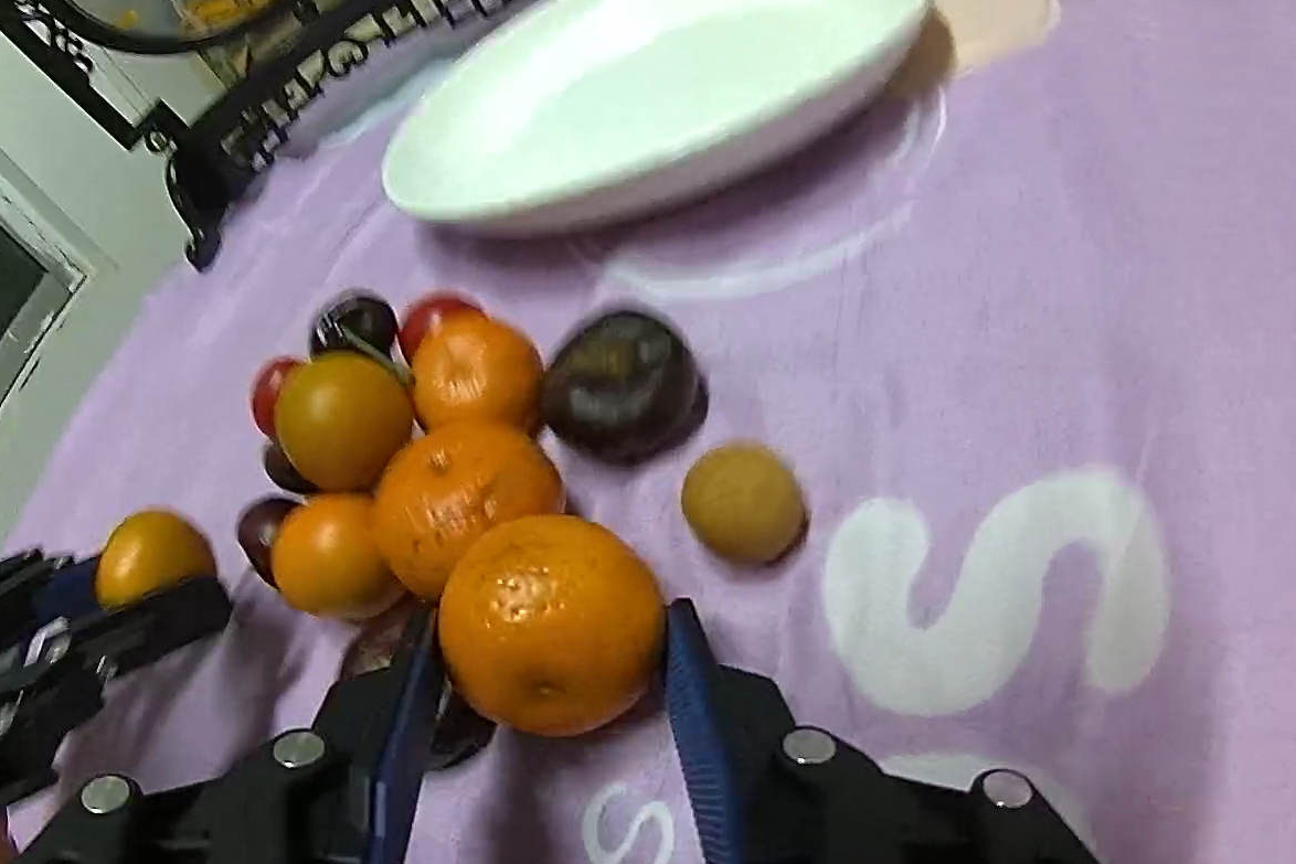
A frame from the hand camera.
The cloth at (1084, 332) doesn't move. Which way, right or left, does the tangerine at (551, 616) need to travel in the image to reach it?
right

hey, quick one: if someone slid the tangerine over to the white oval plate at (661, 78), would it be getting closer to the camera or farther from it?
farther

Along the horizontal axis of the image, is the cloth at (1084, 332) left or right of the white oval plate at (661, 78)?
right

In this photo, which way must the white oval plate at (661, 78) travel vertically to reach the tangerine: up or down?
down

